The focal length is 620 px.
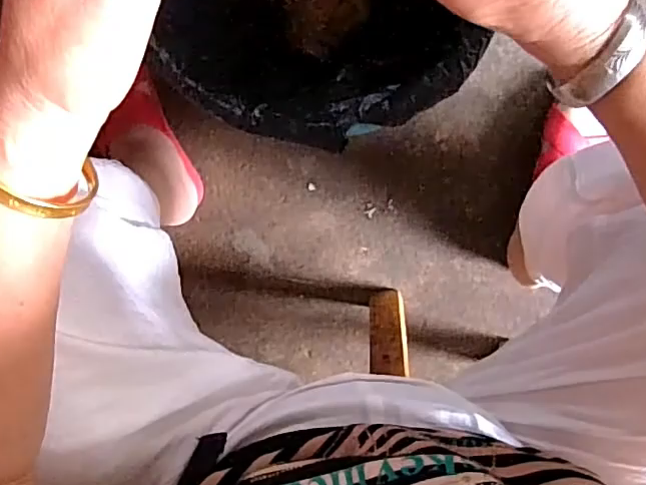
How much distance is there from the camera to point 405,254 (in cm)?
75.1

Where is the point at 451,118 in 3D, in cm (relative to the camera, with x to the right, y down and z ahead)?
(14.8, -14.2, 68.4)

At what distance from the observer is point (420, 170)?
0.709 metres

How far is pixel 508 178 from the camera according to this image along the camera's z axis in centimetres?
70.3

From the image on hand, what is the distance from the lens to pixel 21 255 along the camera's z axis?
8.34 inches

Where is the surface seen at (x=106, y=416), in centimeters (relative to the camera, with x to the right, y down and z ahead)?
(-12.9, 10.4, 34.3)

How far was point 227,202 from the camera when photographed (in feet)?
2.488

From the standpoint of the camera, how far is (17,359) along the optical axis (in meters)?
0.235

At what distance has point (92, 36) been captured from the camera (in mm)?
169

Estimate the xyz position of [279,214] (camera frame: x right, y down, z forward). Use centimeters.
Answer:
(-5.2, -3.4, 75.4)

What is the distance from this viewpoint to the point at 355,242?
75.5 centimetres

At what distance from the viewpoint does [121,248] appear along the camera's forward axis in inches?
15.42
